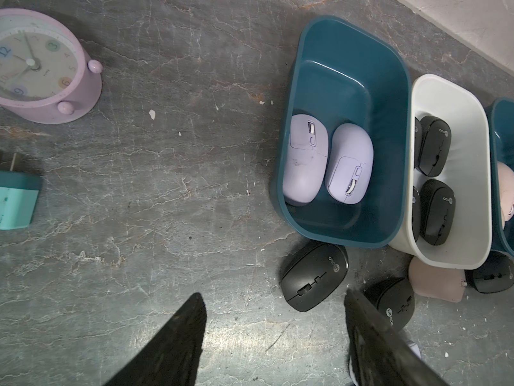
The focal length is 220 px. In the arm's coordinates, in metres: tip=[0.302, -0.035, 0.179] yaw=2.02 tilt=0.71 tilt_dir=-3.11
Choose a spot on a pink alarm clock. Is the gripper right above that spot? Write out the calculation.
Pink alarm clock: pixel (28, 64)
Where the gripper would land: (228, 255)
Offset right in the picture: about -0.182 m
Offset up in the picture: about 0.161 m
Picture right, in the arm's axes = (cos(yaw), sin(yaw)) = (cos(2.02), sin(2.02)) = (-0.434, 0.901)
Picture up, in the arm's axes = (-sin(yaw), cos(yaw)) = (-0.901, -0.434)
Move = offset right * picture right + offset up * picture up = -0.182 * (-0.434, 0.901) + 0.161 * (-0.901, -0.434) = (-0.066, -0.234) m
New position = tip + move = (0.302, -0.035) + (-0.066, -0.234) = (0.236, -0.269) m
Distance to move = sqrt((-0.066)^2 + (-0.234)^2) = 0.243 m
Lined up (within 0.02 m)? 0.243 >= 0.02, so no
